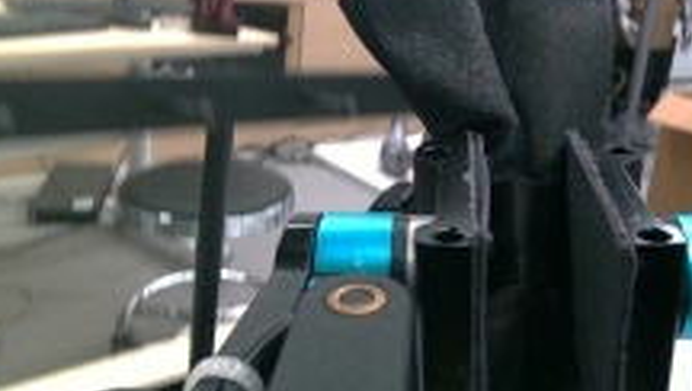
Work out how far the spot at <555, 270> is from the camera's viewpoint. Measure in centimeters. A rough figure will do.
Roughly 9 cm

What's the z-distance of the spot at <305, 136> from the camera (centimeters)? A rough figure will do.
Roughly 304 cm

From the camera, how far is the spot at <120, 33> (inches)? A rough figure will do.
Roughly 61 in

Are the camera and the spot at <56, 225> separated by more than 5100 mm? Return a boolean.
False

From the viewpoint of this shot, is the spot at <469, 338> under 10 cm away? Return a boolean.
True

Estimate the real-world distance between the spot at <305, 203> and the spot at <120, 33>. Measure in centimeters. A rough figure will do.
Roughly 96 cm

